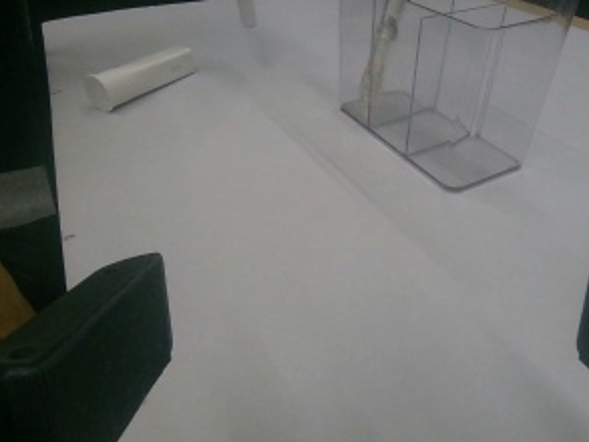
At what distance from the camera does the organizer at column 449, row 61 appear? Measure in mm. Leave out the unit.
207
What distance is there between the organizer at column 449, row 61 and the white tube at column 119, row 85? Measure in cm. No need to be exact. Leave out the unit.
24
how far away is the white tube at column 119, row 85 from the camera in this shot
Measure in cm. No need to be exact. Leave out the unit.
32
